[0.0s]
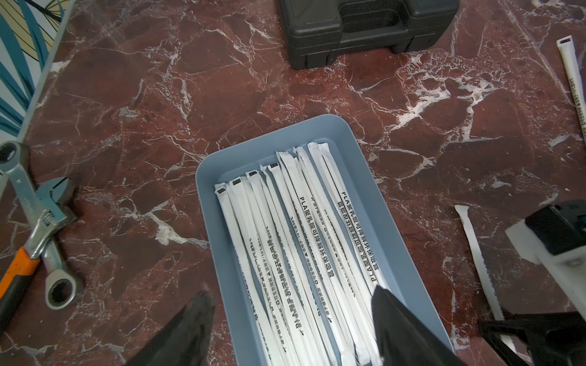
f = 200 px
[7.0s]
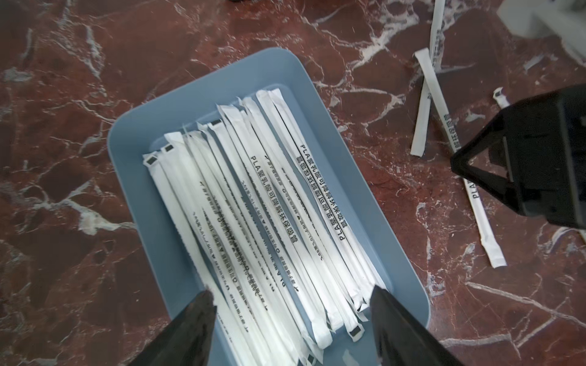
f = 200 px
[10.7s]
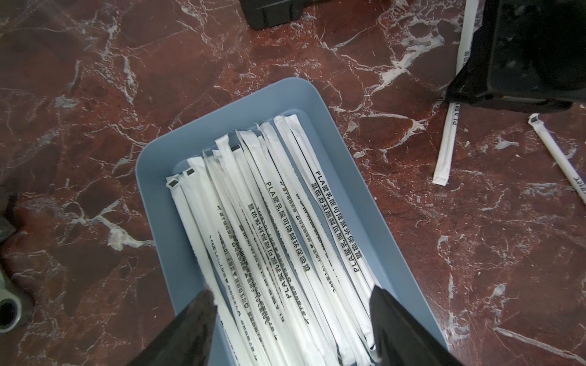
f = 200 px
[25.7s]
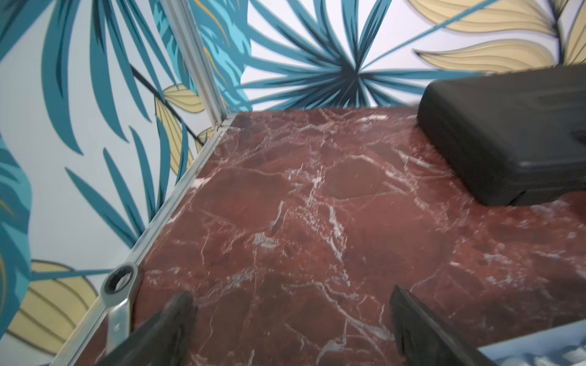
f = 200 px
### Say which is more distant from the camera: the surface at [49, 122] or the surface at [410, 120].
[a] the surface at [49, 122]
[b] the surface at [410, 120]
b

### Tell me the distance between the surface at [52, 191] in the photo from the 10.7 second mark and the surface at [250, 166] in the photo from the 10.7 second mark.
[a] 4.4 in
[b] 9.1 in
b

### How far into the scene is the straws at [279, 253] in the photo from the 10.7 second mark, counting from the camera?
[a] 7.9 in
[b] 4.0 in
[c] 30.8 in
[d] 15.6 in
a

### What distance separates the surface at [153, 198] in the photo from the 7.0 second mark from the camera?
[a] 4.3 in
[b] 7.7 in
b

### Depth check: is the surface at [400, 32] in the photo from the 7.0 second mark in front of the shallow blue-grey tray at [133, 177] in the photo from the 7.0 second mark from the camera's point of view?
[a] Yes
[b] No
b

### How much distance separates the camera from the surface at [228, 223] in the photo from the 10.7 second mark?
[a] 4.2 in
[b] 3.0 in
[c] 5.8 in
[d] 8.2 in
d

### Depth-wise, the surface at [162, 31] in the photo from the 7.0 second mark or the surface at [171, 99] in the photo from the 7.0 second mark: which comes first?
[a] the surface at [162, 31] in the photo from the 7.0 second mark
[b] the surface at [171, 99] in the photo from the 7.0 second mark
b

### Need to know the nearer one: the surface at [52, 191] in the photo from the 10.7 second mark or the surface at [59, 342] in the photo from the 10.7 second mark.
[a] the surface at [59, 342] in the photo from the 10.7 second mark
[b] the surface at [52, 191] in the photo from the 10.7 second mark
a

